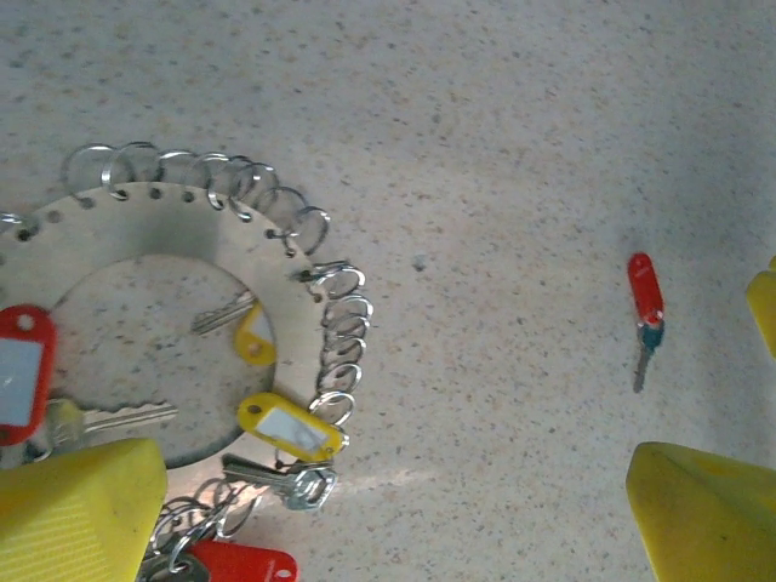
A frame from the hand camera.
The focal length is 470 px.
- I want the one farther from the camera, the red tag at (233, 563) or the red-tagged key at (28, 332).
A. the red tag
B. the red-tagged key
- A
- Find the real distance, not the image one, between the red-tagged key at (28, 332) and the yellow-tagged key at (268, 415).
A. 5.8 centimeters
B. 9.1 centimeters
C. 14.2 centimeters
D. 22.1 centimeters
- B
- How big is the yellow-tagged key at (268, 415) along its longest side?
A. 2.2 centimeters
B. 0.5 centimeters
C. 4.7 centimeters
D. 1.0 centimeters
- C
